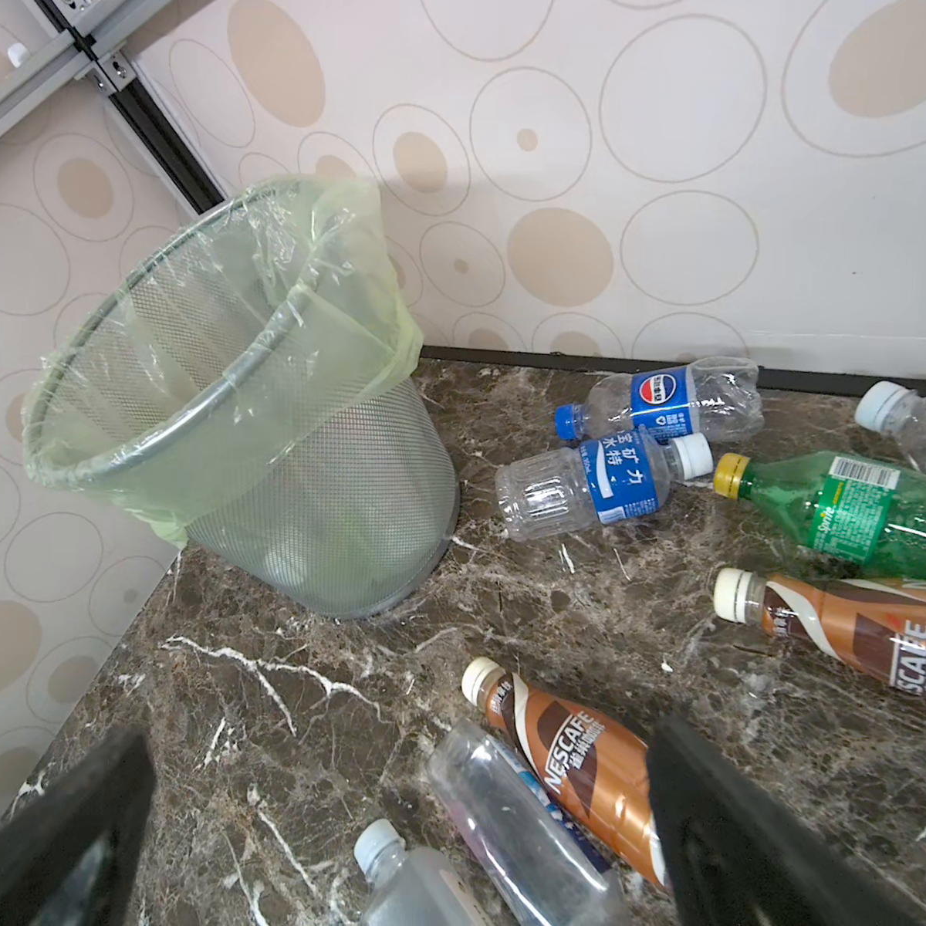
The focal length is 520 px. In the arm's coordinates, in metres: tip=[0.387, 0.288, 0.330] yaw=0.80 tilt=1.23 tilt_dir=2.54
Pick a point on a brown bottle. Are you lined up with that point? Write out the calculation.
Brown bottle: pixel (587, 757)
Where the gripper would land if lowered vertically: (631, 885)
Error right in the image: about -0.001 m
Error up in the image: about 0.053 m
Image right, in the arm's axes = (cos(yaw), sin(yaw)) = (cos(0.80), sin(0.80)) = (0.697, 0.717)
Image up, in the arm's axes = (-sin(yaw), cos(yaw)) = (-0.717, 0.697)
Move = error right * image right + error up * image up = -0.001 * (0.697, 0.717) + 0.053 * (-0.717, 0.697) = (-0.039, 0.036) m
Goal = tip + move = (0.387, 0.288) + (-0.039, 0.036) = (0.348, 0.324) m
Distance to move = sqrt((-0.039)^2 + 0.036^2) = 0.053 m
Lined up (within 0.02 m)? 0.053 >= 0.02, so no
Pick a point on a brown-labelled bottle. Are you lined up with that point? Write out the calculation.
Brown-labelled bottle: pixel (901, 641)
Where the gripper would land if lowered vertically: (631, 885)
Error right in the image: about 0.169 m
Error up in the image: about 0.086 m
Image right, in the arm's axes = (cos(yaw), sin(yaw)) = (cos(0.80), sin(0.80)) = (0.697, 0.717)
Image up, in the arm's axes = (-sin(yaw), cos(yaw)) = (-0.717, 0.697)
Move = error right * image right + error up * image up = 0.169 * (0.697, 0.717) + 0.086 * (-0.717, 0.697) = (0.056, 0.181) m
Goal = tip + move = (0.387, 0.288) + (0.056, 0.181) = (0.443, 0.469) m
Distance to move = sqrt(0.056^2 + 0.181^2) = 0.189 m
Lined up (within 0.02 m)? 0.189 >= 0.02, so no
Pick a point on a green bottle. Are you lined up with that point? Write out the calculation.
Green bottle: pixel (880, 515)
Where the gripper would land if lowered vertically: (631, 885)
Error right in the image: about 0.192 m
Error up in the image: about 0.151 m
Image right, in the arm's axes = (cos(yaw), sin(yaw)) = (cos(0.80), sin(0.80)) = (0.697, 0.717)
Image up, in the arm's axes = (-sin(yaw), cos(yaw)) = (-0.717, 0.697)
Move = error right * image right + error up * image up = 0.192 * (0.697, 0.717) + 0.151 * (-0.717, 0.697) = (0.026, 0.243) m
Goal = tip + move = (0.387, 0.288) + (0.026, 0.243) = (0.413, 0.531) m
Distance to move = sqrt(0.026^2 + 0.243^2) = 0.244 m
Lined up (within 0.02 m)? 0.244 >= 0.02, so no
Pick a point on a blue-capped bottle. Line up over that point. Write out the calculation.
Blue-capped bottle: pixel (701, 397)
Where the gripper would land if lowered vertically: (631, 885)
Error right in the image: about 0.140 m
Error up in the image: about 0.271 m
Image right, in the arm's axes = (cos(yaw), sin(yaw)) = (cos(0.80), sin(0.80)) = (0.697, 0.717)
Image up, in the arm's axes = (-sin(yaw), cos(yaw)) = (-0.717, 0.697)
Move = error right * image right + error up * image up = 0.140 * (0.697, 0.717) + 0.271 * (-0.717, 0.697) = (-0.097, 0.289) m
Goal = tip + move = (0.387, 0.288) + (-0.097, 0.289) = (0.290, 0.577) m
Distance to move = sqrt((-0.097)^2 + 0.289^2) = 0.305 m
Lined up to begin with (within 0.02 m)? 0.305 >= 0.02, so no
